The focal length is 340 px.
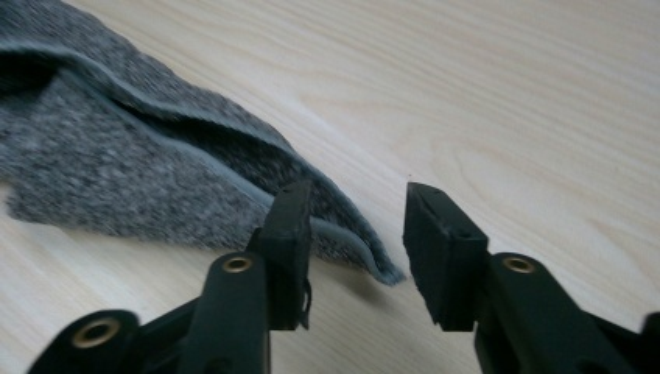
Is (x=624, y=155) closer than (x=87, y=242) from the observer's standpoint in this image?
No

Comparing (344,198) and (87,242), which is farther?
(87,242)

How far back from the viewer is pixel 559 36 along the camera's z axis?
0.720 feet

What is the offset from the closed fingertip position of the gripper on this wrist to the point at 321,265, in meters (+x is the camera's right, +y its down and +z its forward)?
(-0.012, 0.028, 0.035)

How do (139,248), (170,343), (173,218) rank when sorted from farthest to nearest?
(139,248), (173,218), (170,343)

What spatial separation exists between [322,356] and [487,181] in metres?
0.11

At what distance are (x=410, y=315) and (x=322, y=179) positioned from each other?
6.7 centimetres

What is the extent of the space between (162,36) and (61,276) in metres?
0.15

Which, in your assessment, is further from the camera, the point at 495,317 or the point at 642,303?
the point at 642,303

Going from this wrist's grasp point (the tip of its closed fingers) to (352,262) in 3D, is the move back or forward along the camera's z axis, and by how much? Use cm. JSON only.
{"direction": "forward", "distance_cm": 3.1}

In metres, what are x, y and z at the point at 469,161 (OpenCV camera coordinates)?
(0.072, -0.013, 0.174)

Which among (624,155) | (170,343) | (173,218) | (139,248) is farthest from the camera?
(624,155)

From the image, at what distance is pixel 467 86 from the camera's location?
0.20 metres

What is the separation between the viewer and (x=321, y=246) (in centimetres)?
13.0

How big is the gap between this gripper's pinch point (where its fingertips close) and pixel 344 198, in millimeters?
15

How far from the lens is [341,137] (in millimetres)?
178

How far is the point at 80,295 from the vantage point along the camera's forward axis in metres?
0.14

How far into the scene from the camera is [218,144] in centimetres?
14.2

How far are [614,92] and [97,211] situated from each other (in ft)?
0.89

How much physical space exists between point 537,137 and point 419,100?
2.61 inches

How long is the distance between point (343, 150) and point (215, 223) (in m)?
0.08

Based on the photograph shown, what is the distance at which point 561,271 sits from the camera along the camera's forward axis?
0.488 feet

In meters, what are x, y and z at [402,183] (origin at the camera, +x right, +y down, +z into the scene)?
(0.036, -0.002, 0.167)

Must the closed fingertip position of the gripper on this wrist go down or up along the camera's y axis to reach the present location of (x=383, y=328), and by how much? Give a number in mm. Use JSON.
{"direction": "down", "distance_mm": 51}

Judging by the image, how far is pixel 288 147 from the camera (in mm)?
136

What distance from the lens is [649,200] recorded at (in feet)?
0.55

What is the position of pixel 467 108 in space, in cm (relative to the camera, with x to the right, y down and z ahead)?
(7.8, -4.4, 19.0)
